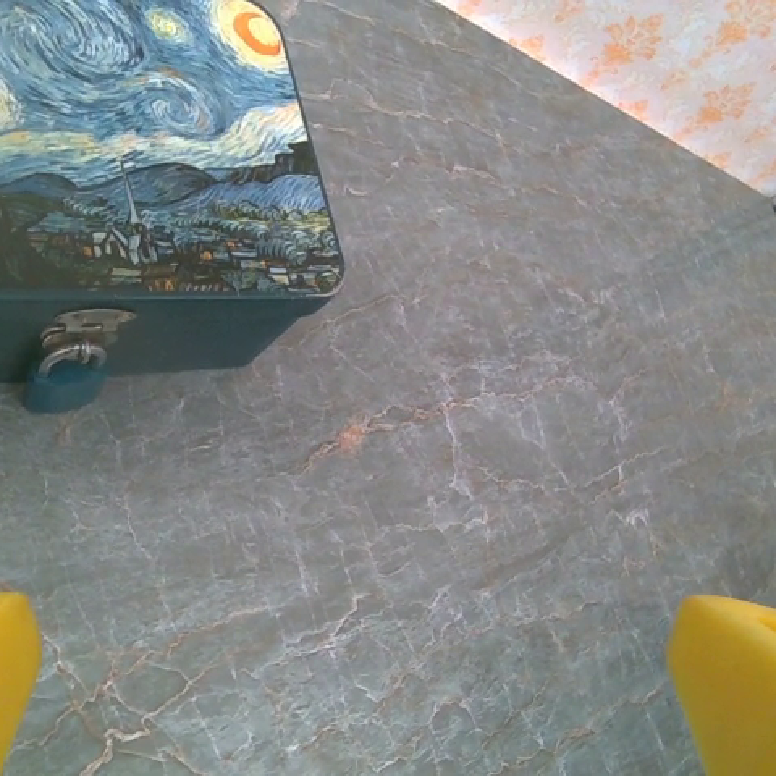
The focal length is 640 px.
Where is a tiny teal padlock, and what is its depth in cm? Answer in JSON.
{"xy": [67, 380], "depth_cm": 21.2}
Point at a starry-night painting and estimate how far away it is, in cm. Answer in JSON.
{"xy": [31, 144], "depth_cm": 17.9}
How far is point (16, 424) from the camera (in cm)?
22.3
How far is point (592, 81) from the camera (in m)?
0.57
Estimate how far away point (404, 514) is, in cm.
29.8
